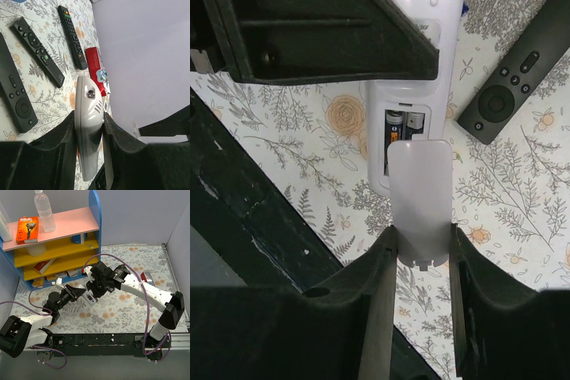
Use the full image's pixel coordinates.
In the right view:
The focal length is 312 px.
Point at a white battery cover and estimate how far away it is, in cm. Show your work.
Position in the image: (421, 194)
Edge pixels: (391, 205), (451, 205)
Apparent size = 451 - 391 = 60 px
Real size ≈ 2.7 cm
Distance = focal length × real size / apparent size = 312 × 2.7 / 60 = 14.0 cm
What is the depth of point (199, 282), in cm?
39.1
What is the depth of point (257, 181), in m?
0.340
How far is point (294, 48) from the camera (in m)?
0.132
